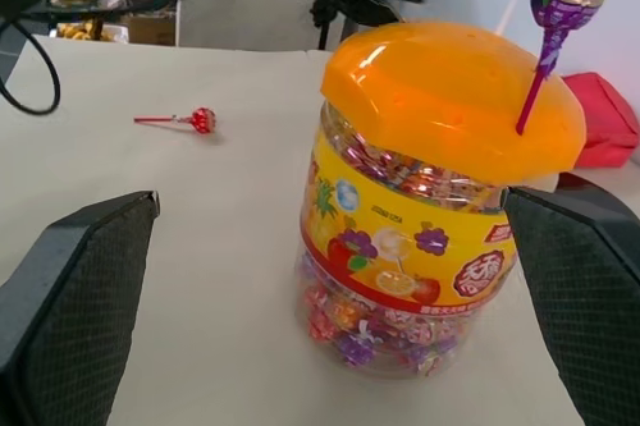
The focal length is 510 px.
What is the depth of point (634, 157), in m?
0.688
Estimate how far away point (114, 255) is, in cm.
8.1
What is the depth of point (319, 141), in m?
0.301
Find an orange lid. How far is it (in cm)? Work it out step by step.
Position in the image: (433, 92)
Opposite edges: (334, 55), (584, 140)
Size in pixels = √((584 − 334)² + (140 − 55)²) = 264 px
Actual size ≈ 13.7 cm
Depth = focal length × actual size / size in pixels = 510 × 13.7 / 264 = 26.5 cm
